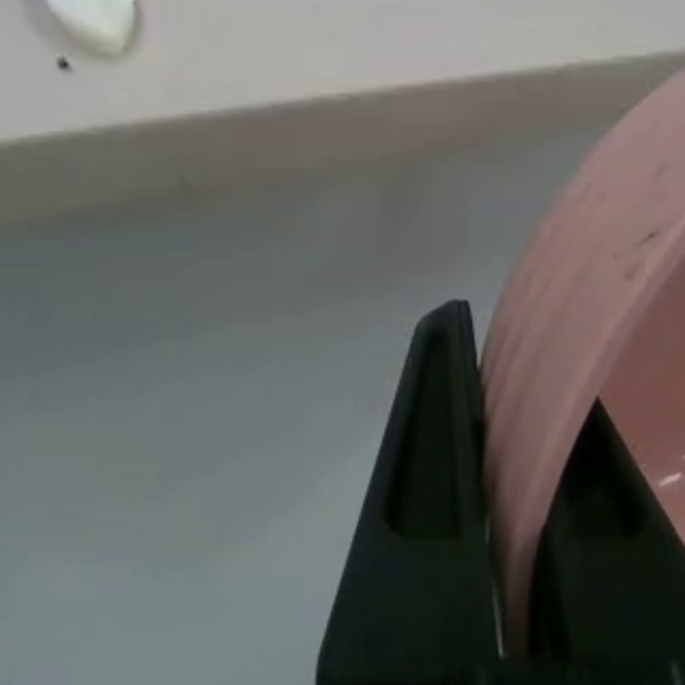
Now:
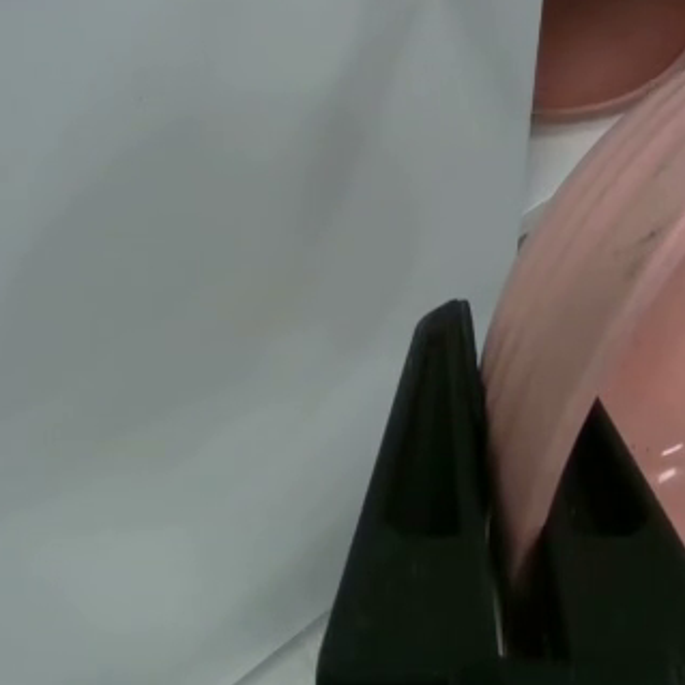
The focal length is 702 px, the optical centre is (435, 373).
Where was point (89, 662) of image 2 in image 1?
out of view
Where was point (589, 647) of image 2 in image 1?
on the gripper
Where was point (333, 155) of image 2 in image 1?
hidden
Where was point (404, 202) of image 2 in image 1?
hidden
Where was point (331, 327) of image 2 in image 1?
hidden
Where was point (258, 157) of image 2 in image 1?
hidden
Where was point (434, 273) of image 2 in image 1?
hidden
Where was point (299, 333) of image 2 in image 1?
hidden
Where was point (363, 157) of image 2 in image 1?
hidden
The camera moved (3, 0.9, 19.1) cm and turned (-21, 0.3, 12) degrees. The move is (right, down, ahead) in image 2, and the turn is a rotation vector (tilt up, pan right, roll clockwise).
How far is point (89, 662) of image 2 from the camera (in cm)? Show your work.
Same point in image 1: out of view, so can't triangulate
Depth: about 30.9 cm
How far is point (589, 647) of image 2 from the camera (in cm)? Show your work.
Same point in image 1: it moves with the camera, so can't triangulate
Depth: about 7.0 cm
